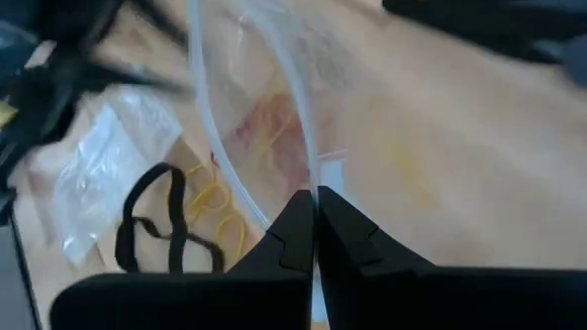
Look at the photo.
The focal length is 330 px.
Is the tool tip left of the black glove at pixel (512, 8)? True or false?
true
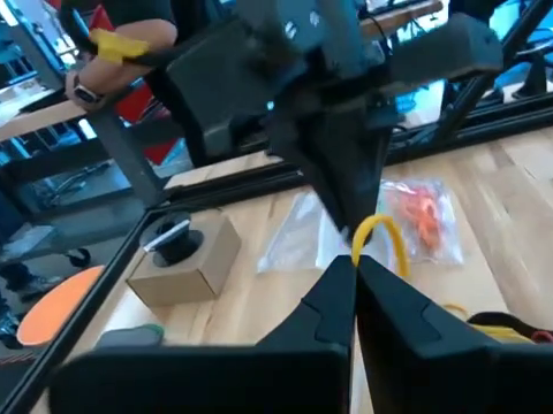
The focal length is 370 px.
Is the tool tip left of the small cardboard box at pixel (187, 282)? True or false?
false
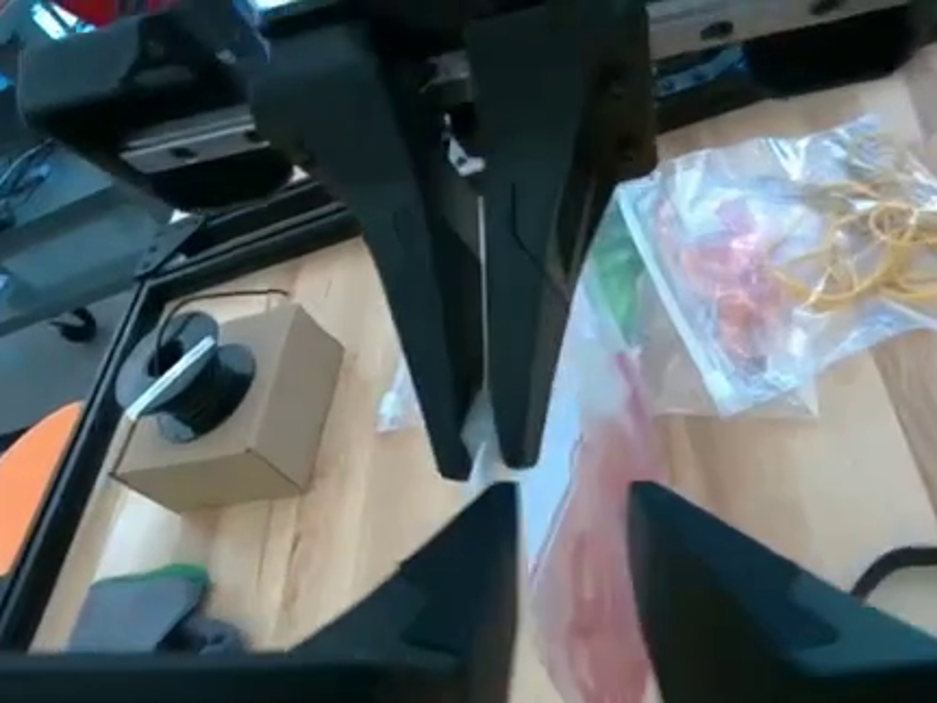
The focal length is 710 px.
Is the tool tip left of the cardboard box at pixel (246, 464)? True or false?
false
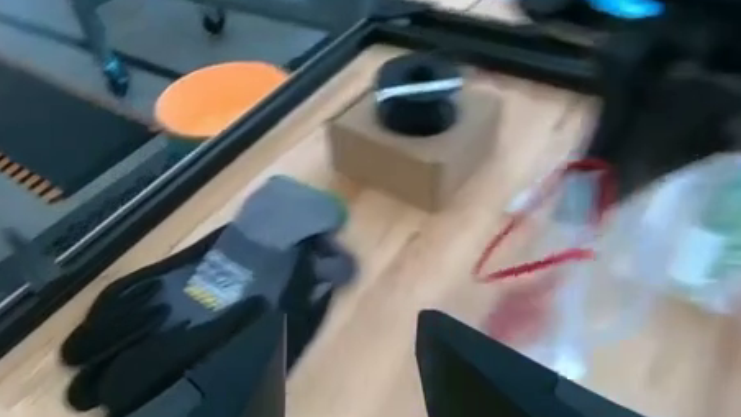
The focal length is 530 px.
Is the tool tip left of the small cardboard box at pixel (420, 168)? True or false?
true
